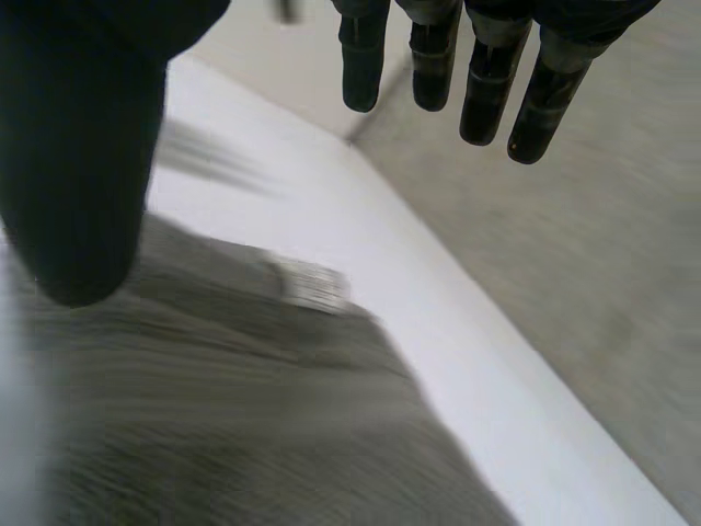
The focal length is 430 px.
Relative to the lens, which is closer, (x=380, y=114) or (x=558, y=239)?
(x=558, y=239)

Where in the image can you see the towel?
[220, 416]

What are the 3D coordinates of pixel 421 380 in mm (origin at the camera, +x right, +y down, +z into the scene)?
(61, 99, 350)

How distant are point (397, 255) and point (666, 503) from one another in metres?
0.429

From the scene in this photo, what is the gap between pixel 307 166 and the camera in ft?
1.909

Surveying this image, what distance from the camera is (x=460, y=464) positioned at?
0.305 meters

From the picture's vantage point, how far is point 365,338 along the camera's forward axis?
0.340 meters

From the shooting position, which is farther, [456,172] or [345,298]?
[456,172]

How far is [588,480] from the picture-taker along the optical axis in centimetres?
41.9

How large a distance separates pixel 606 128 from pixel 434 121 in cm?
28.9

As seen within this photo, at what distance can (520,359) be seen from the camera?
1.802ft

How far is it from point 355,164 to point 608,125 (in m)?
0.398

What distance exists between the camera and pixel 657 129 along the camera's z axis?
572mm

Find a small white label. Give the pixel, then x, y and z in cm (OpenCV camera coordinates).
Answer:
(312, 285), at (-2.7, 2.1, 34.3)

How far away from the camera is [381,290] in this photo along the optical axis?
16.79 inches

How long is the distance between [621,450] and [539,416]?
18.5cm

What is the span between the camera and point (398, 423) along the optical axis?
0.290 meters

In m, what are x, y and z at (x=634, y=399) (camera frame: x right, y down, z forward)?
(0.370, 0.180, 0.549)

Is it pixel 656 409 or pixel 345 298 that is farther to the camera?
pixel 656 409
